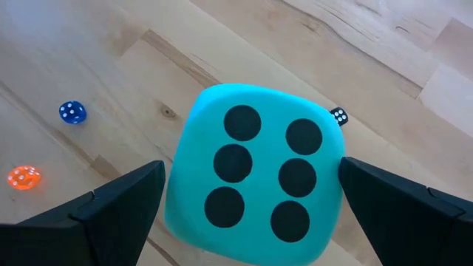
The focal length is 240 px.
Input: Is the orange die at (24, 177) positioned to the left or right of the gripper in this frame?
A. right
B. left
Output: B.
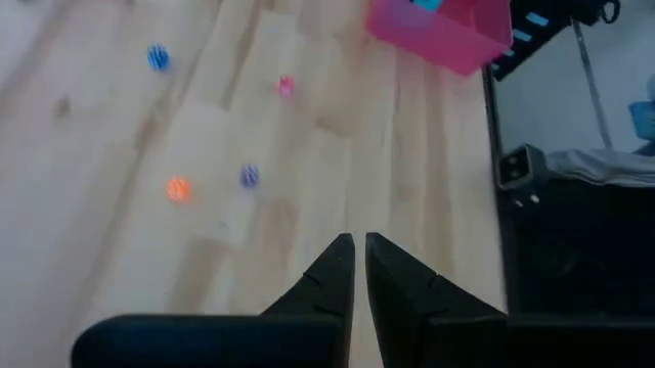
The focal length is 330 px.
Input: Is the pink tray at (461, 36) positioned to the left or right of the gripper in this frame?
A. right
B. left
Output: A.
